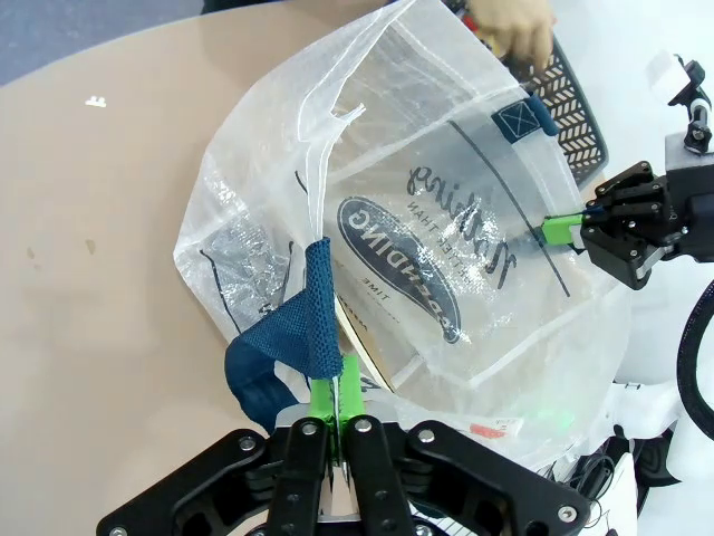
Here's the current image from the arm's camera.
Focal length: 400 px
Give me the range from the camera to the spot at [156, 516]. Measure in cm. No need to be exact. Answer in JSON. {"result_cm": 7}
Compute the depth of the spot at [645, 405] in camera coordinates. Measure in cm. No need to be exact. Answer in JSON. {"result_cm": 66}
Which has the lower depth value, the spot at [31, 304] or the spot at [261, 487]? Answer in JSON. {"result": "spot at [261, 487]"}
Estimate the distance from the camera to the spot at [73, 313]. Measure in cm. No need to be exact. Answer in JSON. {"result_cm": 30}
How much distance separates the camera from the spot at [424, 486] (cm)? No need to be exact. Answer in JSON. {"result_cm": 10}
